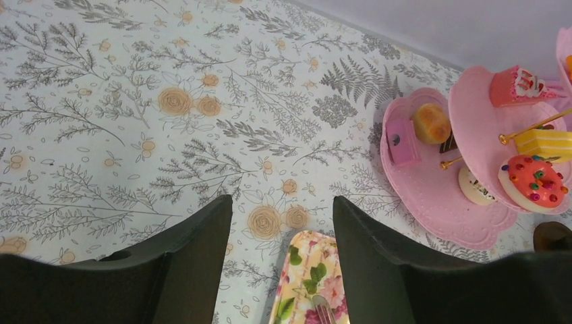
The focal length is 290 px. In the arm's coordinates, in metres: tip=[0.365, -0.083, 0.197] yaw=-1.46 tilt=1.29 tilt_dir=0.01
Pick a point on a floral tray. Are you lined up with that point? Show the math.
Floral tray: at (310, 277)
Going straight down, the gripper lands at: (228, 247)
Error right in the picture ≈ 0.093 m
Error up in the picture ≈ -0.029 m
Picture right, in the arm's axes = (cos(yaw), sin(yaw)) = (cos(-1.46), sin(-1.46)) = (0.111, -0.994)
Picture up, in the arm's axes = (-sin(yaw), cos(yaw)) = (0.994, 0.111)
Move = error right · picture right + error up · picture up = 0.093 · (0.111, -0.994) + (-0.029) · (0.994, 0.111) = (-0.019, -0.096) m
Goal = tip + move = (0.365, -0.083) + (-0.019, -0.096) = (0.346, -0.179) m
Distance to move = √((-0.019)² + (-0.096)²) = 0.098 m
Lined up (within 0.02 m)? 0.098 ≥ 0.02, so no
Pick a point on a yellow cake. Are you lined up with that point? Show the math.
Yellow cake: at (547, 143)
Going straight down, the gripper lands at: (228, 247)
Error right in the picture ≈ 0.354 m
Error up in the picture ≈ 0.121 m
Picture right, in the arm's axes = (cos(yaw), sin(yaw)) = (cos(-1.46), sin(-1.46)) = (0.111, -0.994)
Picture up, in the arm's axes = (-sin(yaw), cos(yaw)) = (0.994, 0.111)
Move = error right · picture right + error up · picture up = 0.354 · (0.111, -0.994) + 0.121 · (0.994, 0.111) = (0.160, -0.338) m
Goal = tip + move = (0.365, -0.083) + (0.160, -0.338) = (0.525, -0.421) m
Distance to move = √(0.160² + (-0.338)²) = 0.374 m
Lined up (within 0.02 m)? 0.374 ≥ 0.02, so no
